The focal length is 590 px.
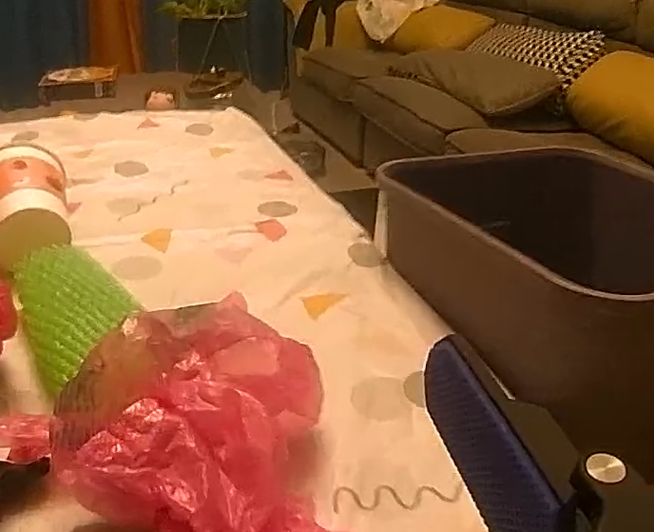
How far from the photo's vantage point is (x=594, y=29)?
70.49 inches

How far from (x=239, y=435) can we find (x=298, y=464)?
0.062m

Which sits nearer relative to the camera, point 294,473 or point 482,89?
point 294,473

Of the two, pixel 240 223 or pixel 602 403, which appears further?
pixel 240 223

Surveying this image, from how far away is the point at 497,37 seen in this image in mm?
2183

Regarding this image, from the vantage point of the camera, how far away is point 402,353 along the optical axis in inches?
12.52

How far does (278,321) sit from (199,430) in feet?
0.483

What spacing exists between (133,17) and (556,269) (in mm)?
3162

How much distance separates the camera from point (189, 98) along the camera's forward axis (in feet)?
3.410

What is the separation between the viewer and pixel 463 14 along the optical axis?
7.978 feet

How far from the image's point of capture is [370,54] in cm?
253.3

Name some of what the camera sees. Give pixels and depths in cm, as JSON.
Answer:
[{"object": "dark grey bin", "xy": [585, 265], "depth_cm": 49.4}, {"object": "crumpled pink plastic bag", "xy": [204, 445], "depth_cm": 18.9}]

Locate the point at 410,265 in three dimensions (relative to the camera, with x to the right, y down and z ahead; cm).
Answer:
(5.4, 0.0, 37.8)

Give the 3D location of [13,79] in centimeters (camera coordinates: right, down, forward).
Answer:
(-177.0, -105.5, 289.5)

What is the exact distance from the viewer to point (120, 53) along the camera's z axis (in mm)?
3076

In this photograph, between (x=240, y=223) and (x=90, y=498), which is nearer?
(x=90, y=498)

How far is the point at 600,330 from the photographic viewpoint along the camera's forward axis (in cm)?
24.3

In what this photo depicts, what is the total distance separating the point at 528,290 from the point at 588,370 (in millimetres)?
49
